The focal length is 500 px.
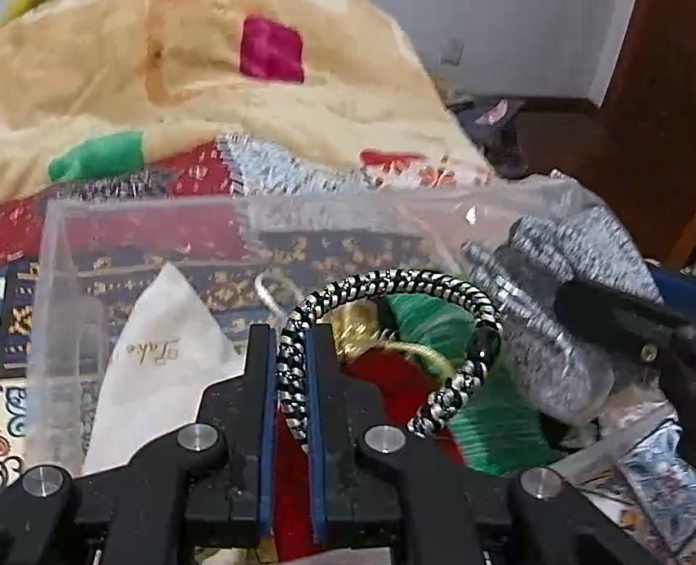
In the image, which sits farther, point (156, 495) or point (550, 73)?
point (550, 73)

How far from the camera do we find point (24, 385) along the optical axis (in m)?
0.198

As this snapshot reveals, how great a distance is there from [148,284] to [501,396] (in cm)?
16.4

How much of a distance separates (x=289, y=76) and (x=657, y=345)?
554 millimetres

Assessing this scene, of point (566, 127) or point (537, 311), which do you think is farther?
point (566, 127)

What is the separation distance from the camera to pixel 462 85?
5.762 ft

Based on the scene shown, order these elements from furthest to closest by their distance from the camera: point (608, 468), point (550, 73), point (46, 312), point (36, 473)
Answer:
point (550, 73) → point (608, 468) → point (46, 312) → point (36, 473)

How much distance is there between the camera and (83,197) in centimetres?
34.0

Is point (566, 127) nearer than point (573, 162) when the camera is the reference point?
No

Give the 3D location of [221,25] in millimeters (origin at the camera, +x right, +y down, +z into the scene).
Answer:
(-150, -308, 535)

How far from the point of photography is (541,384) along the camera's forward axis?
0.148 metres

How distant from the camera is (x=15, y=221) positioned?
1.031 feet

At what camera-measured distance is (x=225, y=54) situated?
1.771 feet

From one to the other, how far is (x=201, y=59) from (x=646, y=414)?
0.558 metres

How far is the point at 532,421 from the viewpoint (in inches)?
6.46

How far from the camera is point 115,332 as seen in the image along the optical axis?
23.1 cm

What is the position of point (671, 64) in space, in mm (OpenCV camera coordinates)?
(1333, -804, 1570)

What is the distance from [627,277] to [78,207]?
20.7 cm

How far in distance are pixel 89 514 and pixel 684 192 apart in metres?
2.140

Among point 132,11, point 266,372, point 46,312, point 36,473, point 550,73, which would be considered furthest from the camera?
point 550,73

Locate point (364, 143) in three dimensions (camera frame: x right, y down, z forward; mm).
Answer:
(19, -152, 538)

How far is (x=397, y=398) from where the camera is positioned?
0.567 feet

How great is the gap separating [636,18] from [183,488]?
91.83 inches
